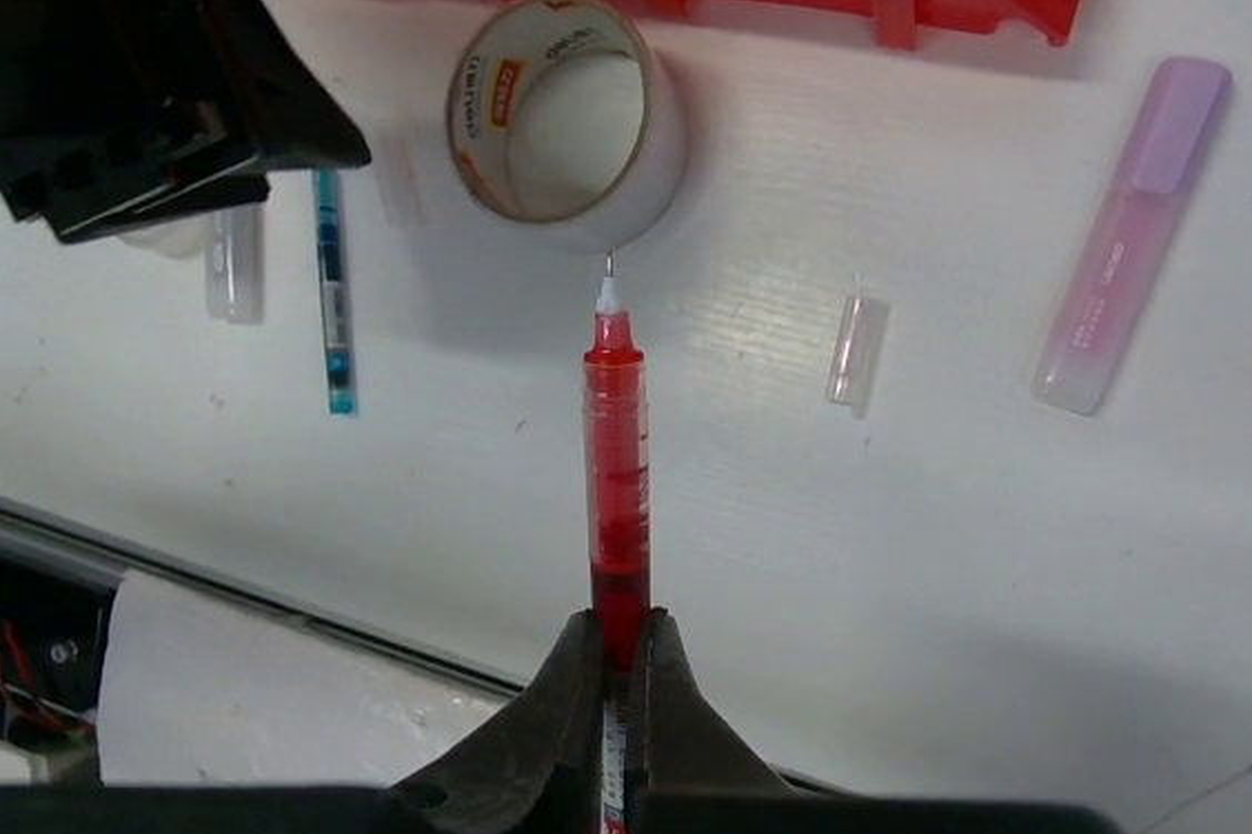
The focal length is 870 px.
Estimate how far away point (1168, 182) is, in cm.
28.5
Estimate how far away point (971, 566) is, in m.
0.327
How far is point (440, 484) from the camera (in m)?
0.391
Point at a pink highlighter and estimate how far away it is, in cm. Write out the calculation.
Position in the image: (1164, 151)
Edges: (1098, 219), (1166, 247)
Apparent size = √((1166 − 1098)² + (247 − 219)²) = 74 px
Real size ≈ 2.4 cm
Depth = focal length × real size / apparent size = 870 × 2.4 / 74 = 28.2 cm
